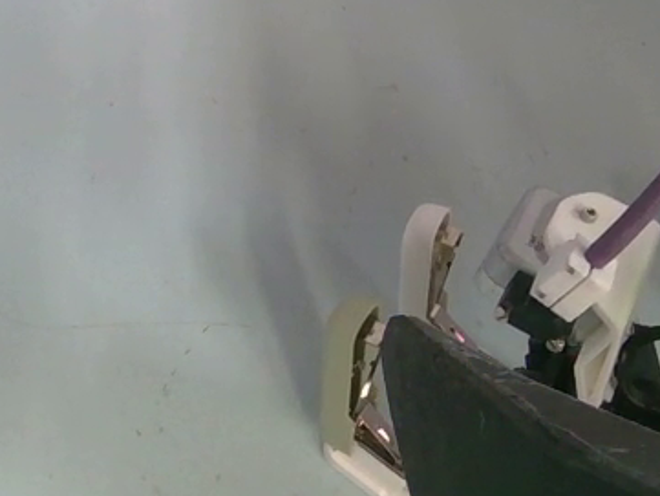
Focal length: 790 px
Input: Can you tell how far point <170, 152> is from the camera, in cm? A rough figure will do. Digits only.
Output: 52
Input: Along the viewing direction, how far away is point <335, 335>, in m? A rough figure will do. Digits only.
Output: 0.37
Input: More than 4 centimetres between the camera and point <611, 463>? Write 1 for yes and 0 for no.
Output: 1
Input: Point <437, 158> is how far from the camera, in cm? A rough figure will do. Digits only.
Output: 60
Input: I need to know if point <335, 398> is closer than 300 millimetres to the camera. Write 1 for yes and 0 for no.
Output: 0
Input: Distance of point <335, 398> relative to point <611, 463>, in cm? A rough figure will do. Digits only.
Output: 32
